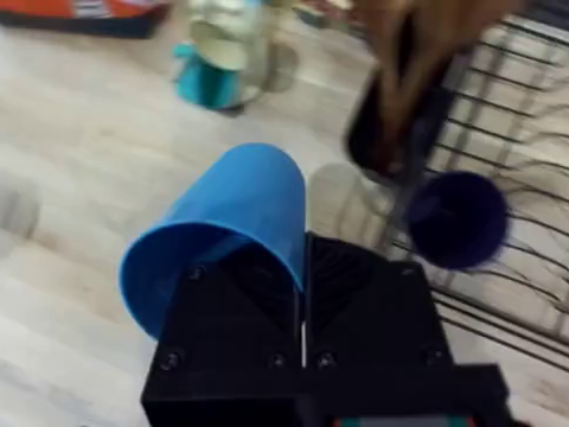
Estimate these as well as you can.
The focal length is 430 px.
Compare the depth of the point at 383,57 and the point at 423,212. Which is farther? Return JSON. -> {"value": "point at 423,212"}
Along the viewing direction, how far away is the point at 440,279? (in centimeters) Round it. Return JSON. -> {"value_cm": 44}
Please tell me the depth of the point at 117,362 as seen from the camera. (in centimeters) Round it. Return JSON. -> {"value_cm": 49}
